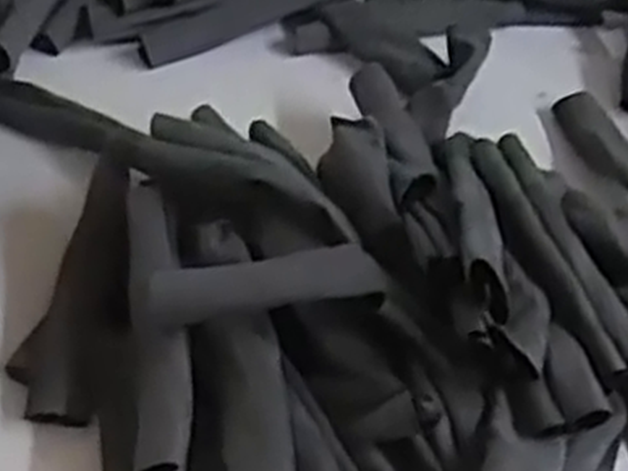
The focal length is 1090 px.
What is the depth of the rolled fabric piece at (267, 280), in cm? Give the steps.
Edges: (145, 302), (381, 268)
Actual size ≈ 12.6 cm
Size in the image = √((381 − 145)² + (302 − 268)²) = 238 px
Distance = focal length × actual size ÷ size in the image = 1090 × 12.6 ÷ 238 = 57.7 cm
